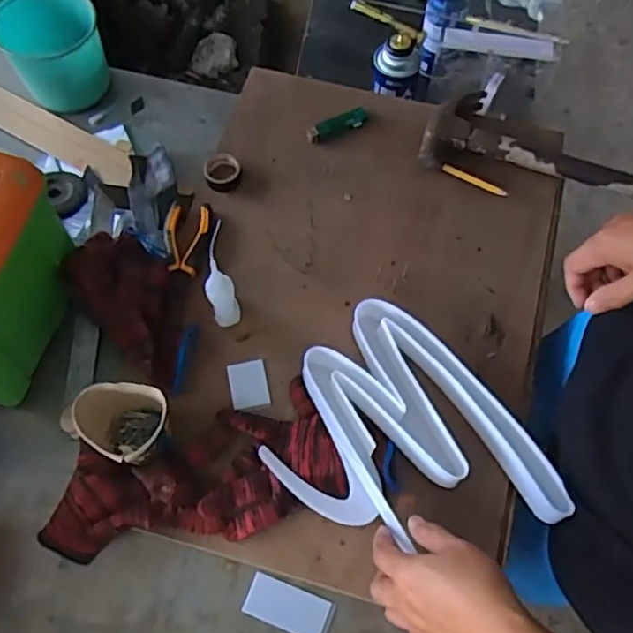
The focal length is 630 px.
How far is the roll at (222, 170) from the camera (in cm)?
76.2
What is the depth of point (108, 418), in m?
0.565
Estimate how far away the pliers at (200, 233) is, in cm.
72.8
